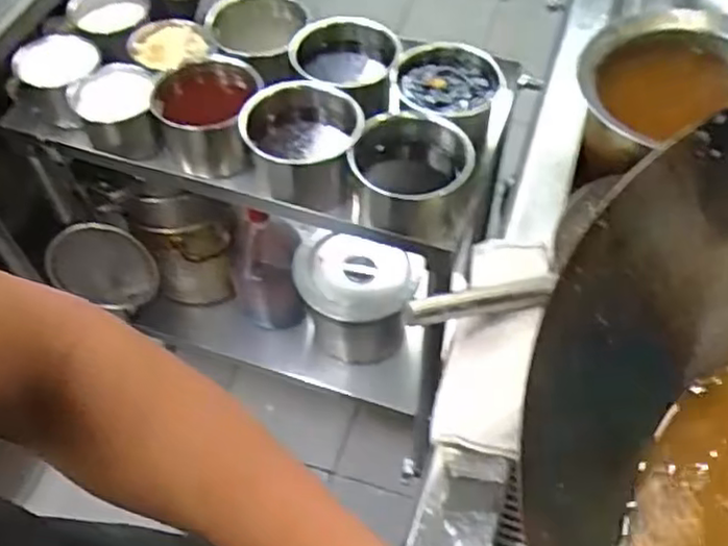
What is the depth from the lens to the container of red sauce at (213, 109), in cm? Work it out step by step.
Edges: (212, 54), (212, 178)
Real size parallel to the image plane ≈ 17.8 cm
Apparent size = 178 - 54 = 124 px
Focal length ≈ 710 px
Distance = focal length × real size / apparent size = 710 × 17.8 / 124 = 101.9 cm
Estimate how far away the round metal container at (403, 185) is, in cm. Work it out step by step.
Edges: (415, 112), (416, 240)
Real size parallel to the image plane ≈ 17.0 cm
Apparent size = √((416 - 415)² + (240 - 112)²) = 128 px
Distance = focal length × real size / apparent size = 710 × 17.0 / 128 = 94.3 cm
